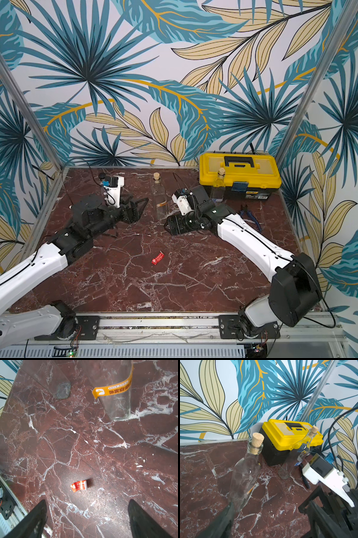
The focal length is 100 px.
Query: In which direction and by how much should the end effector translate sideways to align with the yellow toolbox at pixel [291, 436] in centimetres?
Result: Right by 9.1 cm
Query: How far ahead of the fingertips is the yellow toolbox at pixel [291, 436], measured along the gripper's pointing direction in centimetres?
Result: ~36.3 cm
